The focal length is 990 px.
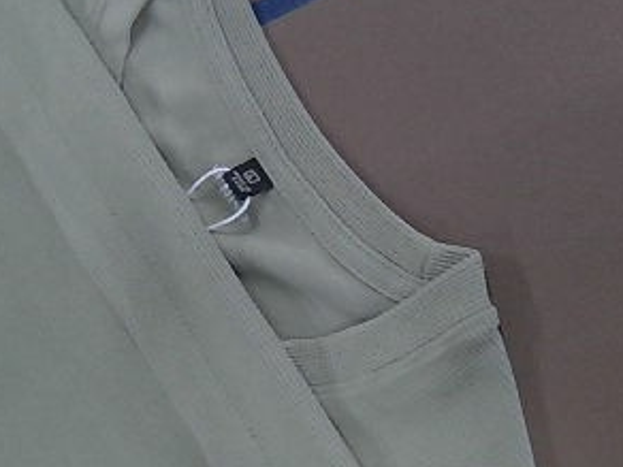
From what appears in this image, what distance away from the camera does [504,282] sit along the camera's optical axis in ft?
1.126

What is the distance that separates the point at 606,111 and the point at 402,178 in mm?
73

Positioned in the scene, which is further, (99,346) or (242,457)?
(99,346)

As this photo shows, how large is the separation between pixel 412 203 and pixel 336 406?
79 mm

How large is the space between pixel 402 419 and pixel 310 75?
13.2 cm

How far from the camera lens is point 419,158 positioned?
358 millimetres

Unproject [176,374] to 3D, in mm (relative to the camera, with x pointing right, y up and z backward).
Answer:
(-53, -55, -383)

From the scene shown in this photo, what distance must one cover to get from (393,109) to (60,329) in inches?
6.50

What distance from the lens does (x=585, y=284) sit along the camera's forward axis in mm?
333

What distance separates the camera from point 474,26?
1.161 ft

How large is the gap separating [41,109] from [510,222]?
20.0 centimetres

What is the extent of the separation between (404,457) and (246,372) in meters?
0.068

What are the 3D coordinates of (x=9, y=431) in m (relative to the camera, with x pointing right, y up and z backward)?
(-0.128, -0.084, -0.412)

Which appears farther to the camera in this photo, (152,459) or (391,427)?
(152,459)

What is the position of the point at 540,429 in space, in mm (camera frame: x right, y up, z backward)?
(78, -67, -334)

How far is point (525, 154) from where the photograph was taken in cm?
34.4

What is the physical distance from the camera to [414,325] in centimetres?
34.9

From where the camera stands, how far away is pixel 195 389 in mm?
379

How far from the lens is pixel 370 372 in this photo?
0.355 m

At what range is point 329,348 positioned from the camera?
0.362 meters
